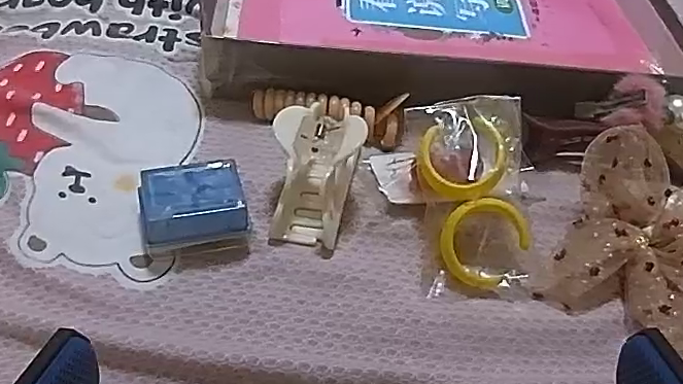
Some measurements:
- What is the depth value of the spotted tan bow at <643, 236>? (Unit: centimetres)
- roughly 26.3 cm
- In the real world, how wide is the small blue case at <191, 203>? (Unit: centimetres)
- roughly 4.3 cm
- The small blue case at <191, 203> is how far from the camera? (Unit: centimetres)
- roughly 24.8 cm
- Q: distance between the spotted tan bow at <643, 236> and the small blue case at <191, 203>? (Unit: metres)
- roughly 0.197 m
